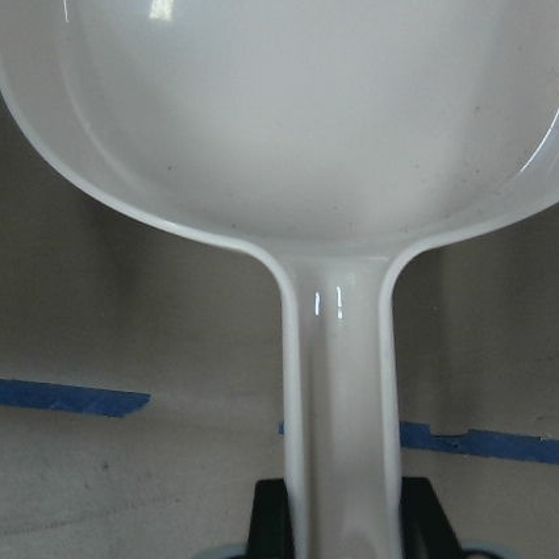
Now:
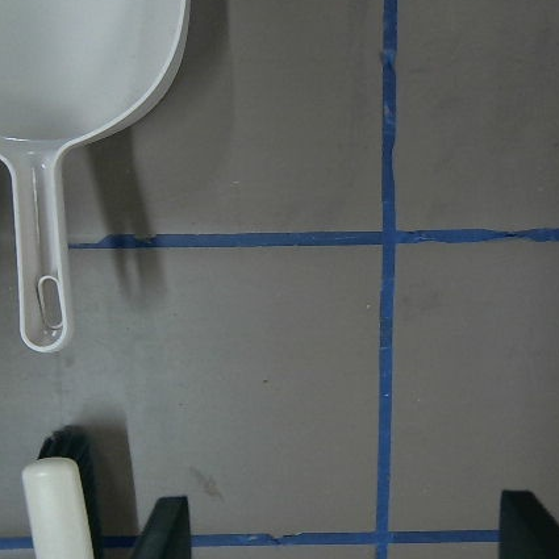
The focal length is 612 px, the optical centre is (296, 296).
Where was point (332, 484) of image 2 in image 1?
out of view
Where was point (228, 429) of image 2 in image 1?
out of view
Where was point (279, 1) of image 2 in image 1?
out of view
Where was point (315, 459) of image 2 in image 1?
out of view
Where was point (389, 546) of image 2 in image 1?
out of view
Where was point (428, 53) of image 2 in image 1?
out of view
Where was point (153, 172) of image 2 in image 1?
[480, 317]
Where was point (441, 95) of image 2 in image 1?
out of view
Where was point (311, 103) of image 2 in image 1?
out of view
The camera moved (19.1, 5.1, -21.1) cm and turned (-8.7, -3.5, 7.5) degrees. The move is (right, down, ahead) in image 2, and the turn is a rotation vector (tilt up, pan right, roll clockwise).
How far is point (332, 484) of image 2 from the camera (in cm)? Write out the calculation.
In image 1: out of view, so can't triangulate
Estimated depth ≈ 47.8 cm
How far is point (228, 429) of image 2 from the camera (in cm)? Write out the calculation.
In image 1: out of view, so can't triangulate
Estimated depth ≈ 47.2 cm
